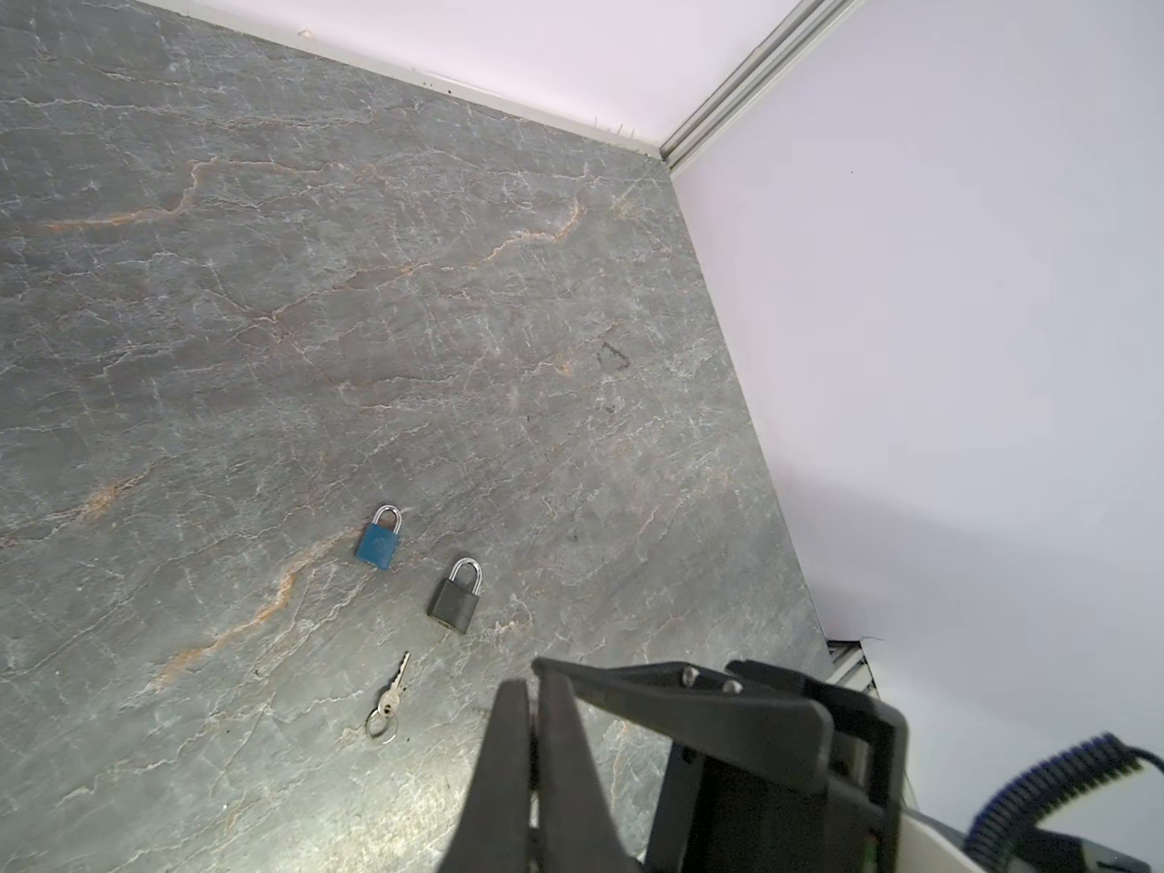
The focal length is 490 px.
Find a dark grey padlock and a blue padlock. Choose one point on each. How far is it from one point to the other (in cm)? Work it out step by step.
Dark grey padlock: at (455, 597), depth ≈ 37.2 cm
Blue padlock: at (378, 537), depth ≈ 35.4 cm
Difference across the image ≈ 7.0 cm
Depth difference = 37.2 − 35.4 = 1.8 cm
Distance = √(difference across the image² + depth difference²) = √(7.0² + 1.8²) = 7.2 cm
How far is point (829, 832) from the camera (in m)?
0.126
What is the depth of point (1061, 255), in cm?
47.1
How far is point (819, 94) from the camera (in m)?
0.610
